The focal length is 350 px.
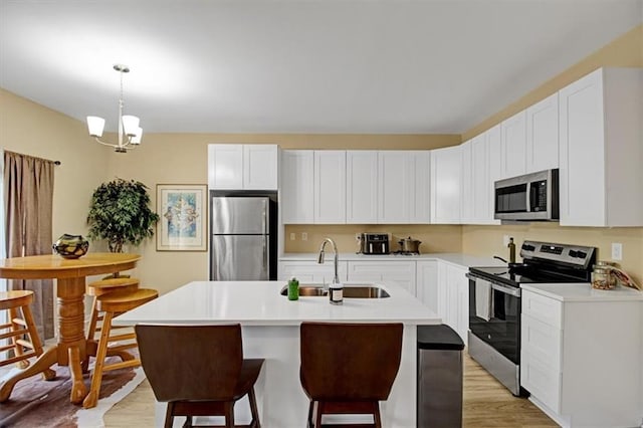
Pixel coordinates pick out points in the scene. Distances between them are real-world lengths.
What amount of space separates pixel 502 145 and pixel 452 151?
1.10m

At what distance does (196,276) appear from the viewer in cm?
500

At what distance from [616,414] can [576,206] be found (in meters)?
1.35

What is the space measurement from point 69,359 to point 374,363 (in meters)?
2.59

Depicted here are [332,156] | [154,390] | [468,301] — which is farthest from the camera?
[332,156]

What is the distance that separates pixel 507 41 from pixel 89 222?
5.06 m

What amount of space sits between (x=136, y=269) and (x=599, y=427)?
17.1 ft

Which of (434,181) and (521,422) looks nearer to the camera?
(521,422)

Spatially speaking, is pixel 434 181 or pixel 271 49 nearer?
pixel 271 49

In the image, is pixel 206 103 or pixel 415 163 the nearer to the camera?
pixel 206 103

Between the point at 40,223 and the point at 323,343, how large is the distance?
3852 mm

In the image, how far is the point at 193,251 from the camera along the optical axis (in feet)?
16.4

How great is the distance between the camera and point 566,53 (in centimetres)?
270

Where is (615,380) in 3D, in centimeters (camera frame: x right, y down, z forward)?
(188, 106, 226)

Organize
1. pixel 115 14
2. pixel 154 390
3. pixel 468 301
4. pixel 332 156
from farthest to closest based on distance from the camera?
pixel 332 156 > pixel 468 301 > pixel 115 14 > pixel 154 390

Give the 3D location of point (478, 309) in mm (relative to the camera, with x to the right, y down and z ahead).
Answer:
(1433, 874, 3229)

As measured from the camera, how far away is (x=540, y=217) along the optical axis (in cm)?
275

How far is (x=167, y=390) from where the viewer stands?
1.56 metres

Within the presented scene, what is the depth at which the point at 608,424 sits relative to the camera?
2270 millimetres

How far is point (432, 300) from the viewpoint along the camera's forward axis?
434 cm

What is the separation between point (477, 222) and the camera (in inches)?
156

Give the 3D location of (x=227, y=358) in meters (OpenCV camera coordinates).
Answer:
(-0.41, 0.63, 1.55)

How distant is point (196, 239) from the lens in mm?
4992
